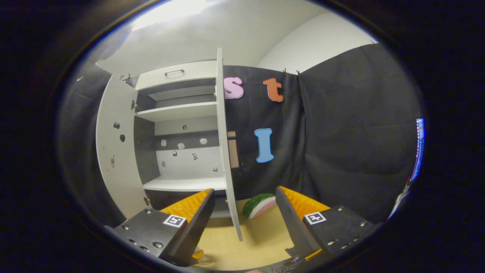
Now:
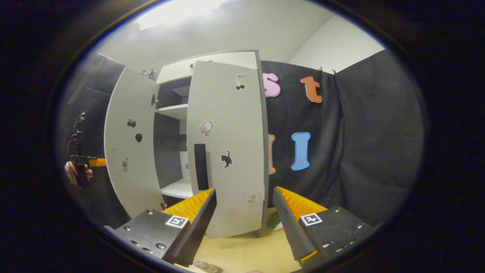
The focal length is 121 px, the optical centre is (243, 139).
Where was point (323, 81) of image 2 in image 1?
[286, 82]
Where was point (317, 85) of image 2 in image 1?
[279, 85]
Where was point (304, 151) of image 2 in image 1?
[267, 145]
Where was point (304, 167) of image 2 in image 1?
[269, 159]
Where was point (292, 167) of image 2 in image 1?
[257, 160]
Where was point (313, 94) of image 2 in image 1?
[274, 94]
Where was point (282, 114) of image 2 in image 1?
[244, 113]
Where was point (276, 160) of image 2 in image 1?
[241, 154]
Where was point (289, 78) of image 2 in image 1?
[253, 80]
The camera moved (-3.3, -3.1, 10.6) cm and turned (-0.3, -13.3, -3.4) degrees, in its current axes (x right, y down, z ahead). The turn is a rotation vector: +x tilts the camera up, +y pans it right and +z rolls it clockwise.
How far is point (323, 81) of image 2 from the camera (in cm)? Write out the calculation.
Match in image 1: (286, 82)
Lens distortion: too large to triangulate
Depth by eye: about 82.1 cm
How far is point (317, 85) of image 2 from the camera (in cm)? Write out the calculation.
Match in image 1: (279, 85)
Lens distortion: too large to triangulate
Depth by eye: about 81.5 cm
